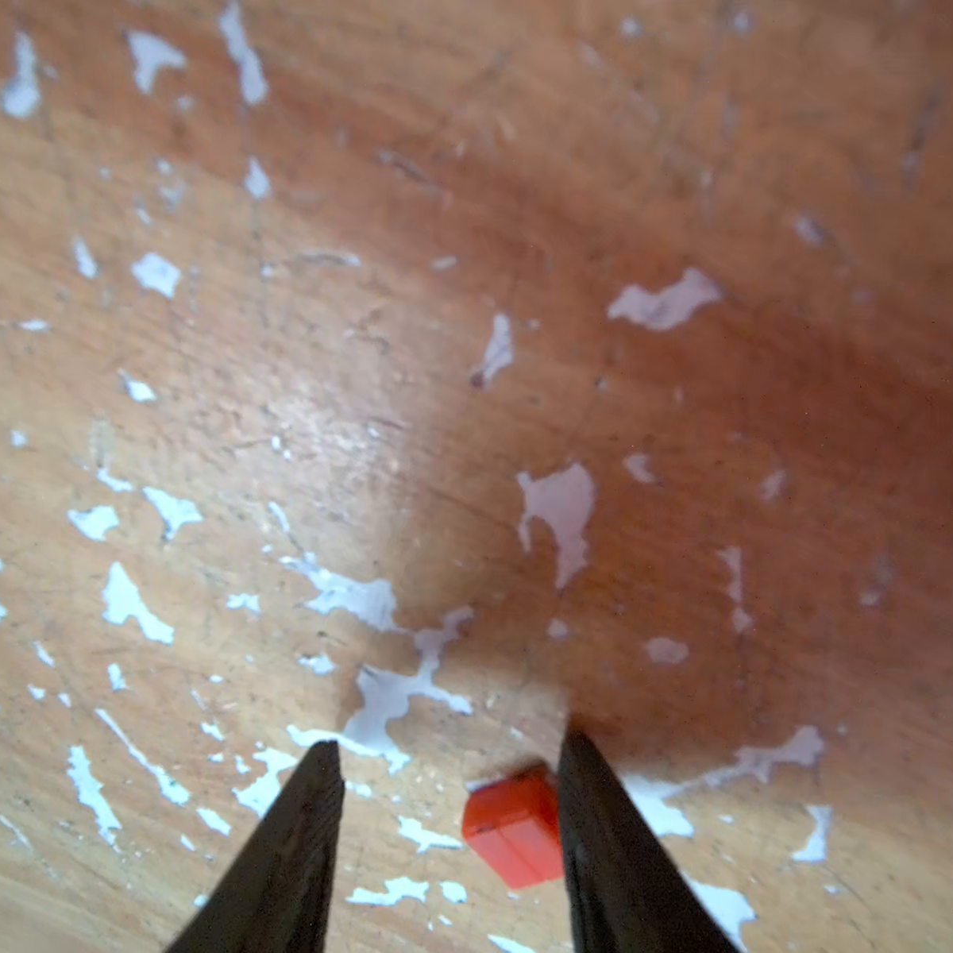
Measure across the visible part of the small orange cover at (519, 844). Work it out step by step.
True size ≈ 2.2 cm
Edges: (500, 779), (532, 886)
Size in the image = √((532 − 500)² + (886 − 779)²) = 112 px
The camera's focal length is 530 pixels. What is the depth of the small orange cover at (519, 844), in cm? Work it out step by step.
Distance = focal length × true size ÷ size in the image = 530 × 2.2 ÷ 112 = 10.4 cm
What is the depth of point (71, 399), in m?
0.08
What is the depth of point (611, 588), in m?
0.08
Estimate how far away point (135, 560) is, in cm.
9.4
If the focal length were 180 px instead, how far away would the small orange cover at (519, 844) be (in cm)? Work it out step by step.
Distance = focal length × true size ÷ size in the image = 180 × 2.2 ÷ 112 = 3.5 cm
